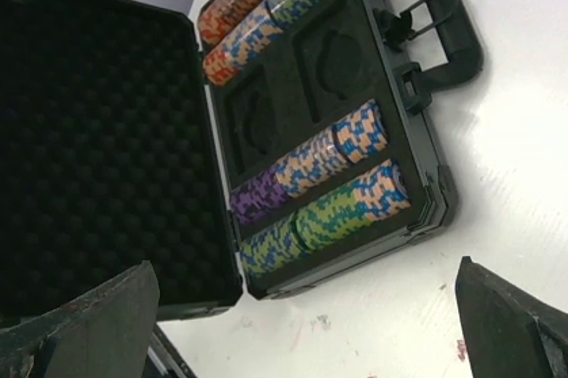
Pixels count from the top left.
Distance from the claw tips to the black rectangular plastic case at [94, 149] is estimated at 398 mm.
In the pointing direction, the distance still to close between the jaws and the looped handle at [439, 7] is 310 mm.
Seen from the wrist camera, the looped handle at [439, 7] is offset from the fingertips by 97 mm to the right.
